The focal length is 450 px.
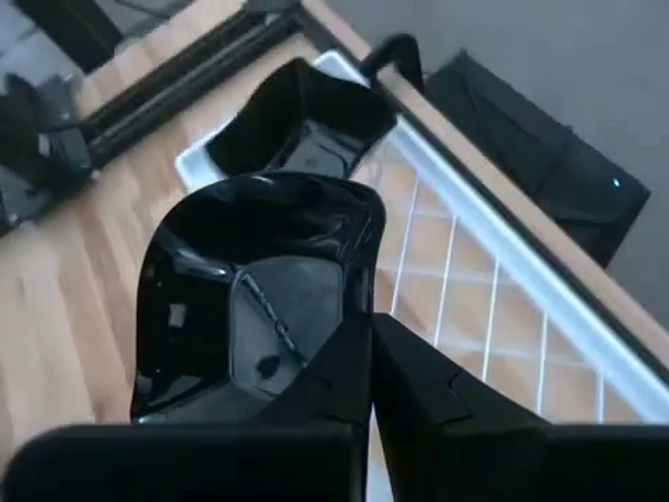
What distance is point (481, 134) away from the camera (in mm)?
753

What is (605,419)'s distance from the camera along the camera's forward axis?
0.626ft

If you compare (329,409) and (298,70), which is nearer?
(329,409)

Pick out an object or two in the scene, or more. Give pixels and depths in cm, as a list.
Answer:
- glossy black square mini plate [255,301]: 12.6 cm
- white lattice tray [513,349]: 21.3 cm

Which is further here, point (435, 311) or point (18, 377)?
point (18, 377)

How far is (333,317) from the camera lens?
12.1 cm

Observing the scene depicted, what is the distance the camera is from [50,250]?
0.521 meters

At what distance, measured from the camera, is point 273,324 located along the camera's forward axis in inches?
4.87

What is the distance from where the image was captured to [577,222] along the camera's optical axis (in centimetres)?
67.6

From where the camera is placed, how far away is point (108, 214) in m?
0.520

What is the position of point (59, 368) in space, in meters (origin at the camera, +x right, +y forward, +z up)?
(-0.280, 0.453, -0.120)

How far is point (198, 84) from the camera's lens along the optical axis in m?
0.544

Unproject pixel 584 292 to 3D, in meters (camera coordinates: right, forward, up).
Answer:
(0.189, 0.345, -0.031)

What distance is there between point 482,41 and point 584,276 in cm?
117.2

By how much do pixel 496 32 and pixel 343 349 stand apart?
1462mm

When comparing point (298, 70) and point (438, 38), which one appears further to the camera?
point (438, 38)

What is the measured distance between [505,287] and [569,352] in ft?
0.130

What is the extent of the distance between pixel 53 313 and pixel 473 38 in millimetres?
1296
